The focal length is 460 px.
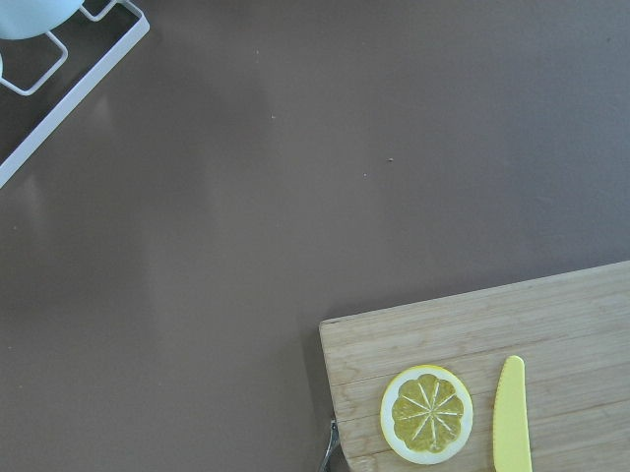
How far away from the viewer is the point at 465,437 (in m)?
0.28

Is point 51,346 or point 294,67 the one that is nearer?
point 51,346

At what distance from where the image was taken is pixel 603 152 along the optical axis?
337 millimetres

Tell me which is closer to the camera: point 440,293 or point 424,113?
point 440,293

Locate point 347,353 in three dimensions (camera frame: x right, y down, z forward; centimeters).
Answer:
(2.1, 7.4, 29.3)

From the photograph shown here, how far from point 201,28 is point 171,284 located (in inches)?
7.61

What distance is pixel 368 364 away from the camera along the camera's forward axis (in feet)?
0.96

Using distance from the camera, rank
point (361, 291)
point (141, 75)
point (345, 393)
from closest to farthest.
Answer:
point (345, 393) < point (361, 291) < point (141, 75)

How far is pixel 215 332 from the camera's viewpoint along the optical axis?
0.31 m

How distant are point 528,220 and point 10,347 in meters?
0.37

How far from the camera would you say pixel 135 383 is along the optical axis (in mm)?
302

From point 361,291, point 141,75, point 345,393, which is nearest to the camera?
point 345,393

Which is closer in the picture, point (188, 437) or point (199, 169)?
point (188, 437)

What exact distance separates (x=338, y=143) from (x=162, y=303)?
16.7cm

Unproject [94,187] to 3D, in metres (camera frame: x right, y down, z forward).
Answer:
(-0.156, -0.036, 0.322)

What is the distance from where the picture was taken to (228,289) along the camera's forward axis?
0.31 metres

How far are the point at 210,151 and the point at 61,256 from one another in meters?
0.12

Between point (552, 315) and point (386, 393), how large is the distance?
12.2 cm

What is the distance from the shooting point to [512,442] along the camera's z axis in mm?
282

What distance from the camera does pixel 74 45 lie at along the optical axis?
0.33 meters

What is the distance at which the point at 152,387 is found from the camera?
0.989 feet

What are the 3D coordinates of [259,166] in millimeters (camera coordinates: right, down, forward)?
(-40, -52, 328)

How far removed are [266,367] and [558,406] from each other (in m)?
0.19
